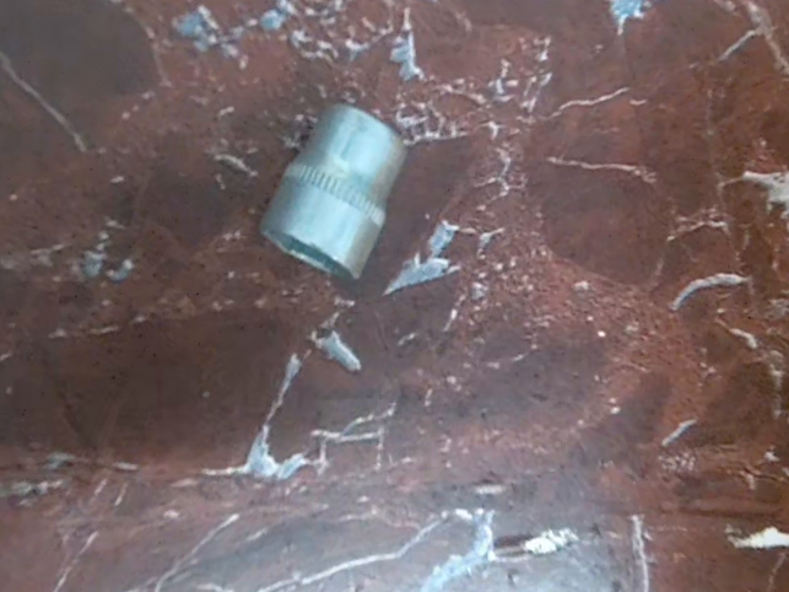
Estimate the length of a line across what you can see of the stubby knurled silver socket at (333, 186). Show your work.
True size ≈ 1.7 cm
Opposite edges: (288, 165), (386, 211)
Apparent size = √((386 - 288)² + (211 - 165)²) = 108 px
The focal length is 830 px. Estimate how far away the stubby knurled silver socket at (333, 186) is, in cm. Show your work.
Depth = focal length · true size / apparent size = 830 · 1.7 / 108 = 13.1 cm
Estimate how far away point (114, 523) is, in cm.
13.9
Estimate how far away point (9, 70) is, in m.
0.132
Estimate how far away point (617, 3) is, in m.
0.158
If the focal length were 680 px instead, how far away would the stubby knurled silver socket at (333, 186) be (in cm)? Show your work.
Depth = focal length · true size / apparent size = 680 · 1.7 / 108 = 10.7 cm
